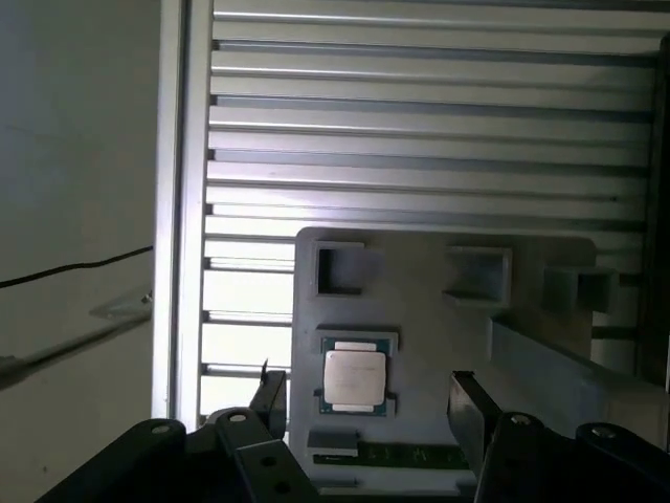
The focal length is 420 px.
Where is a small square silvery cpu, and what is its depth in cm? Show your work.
Location: (354, 374)
Opposite edges: (323, 380), (385, 382)
Size in pixels = sqrt((385 - 323)**2 + (382 - 380)**2) = 62 px
Physical size ~ 4.3 cm
Depth = focal length * physical size / size in pixels = 420 * 4.3 / 62 = 29.1 cm
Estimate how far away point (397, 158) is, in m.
0.302
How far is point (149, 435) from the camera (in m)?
0.094
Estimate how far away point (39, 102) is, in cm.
114.1
